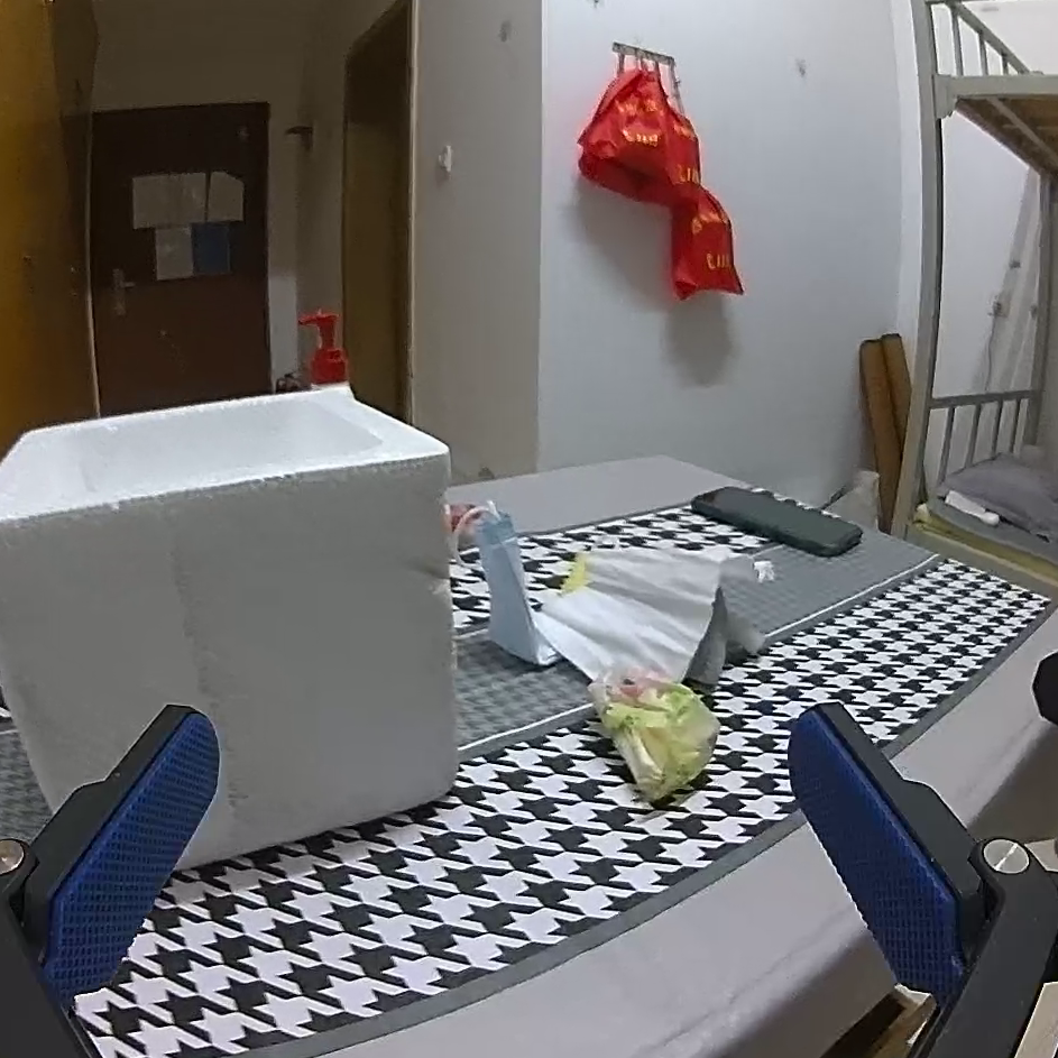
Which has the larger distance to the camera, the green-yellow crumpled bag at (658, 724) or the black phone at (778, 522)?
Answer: black phone
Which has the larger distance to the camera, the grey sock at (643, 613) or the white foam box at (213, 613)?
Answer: grey sock
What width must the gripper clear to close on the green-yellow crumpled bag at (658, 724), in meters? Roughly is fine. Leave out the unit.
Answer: 0.05
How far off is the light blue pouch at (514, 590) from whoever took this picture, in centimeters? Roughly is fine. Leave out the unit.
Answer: 40
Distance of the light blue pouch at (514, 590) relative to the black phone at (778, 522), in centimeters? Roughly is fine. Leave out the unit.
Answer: 33
